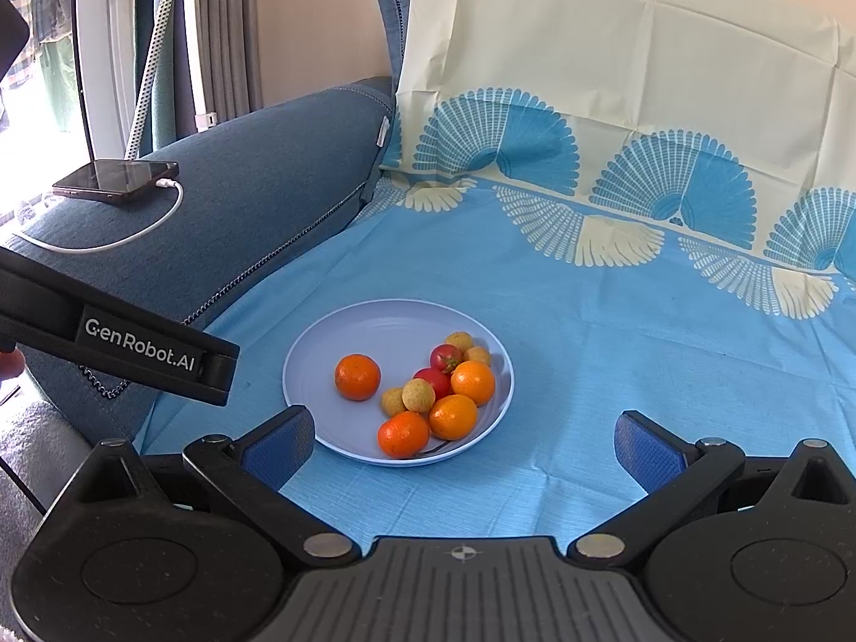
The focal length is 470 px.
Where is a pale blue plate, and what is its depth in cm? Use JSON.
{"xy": [396, 333], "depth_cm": 43.9}
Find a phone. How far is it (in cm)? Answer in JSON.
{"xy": [104, 180], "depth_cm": 33.4}
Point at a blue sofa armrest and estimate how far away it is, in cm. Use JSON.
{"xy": [276, 180], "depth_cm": 48.7}
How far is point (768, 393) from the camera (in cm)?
40.0
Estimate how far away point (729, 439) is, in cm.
35.6
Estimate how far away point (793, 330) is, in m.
0.480
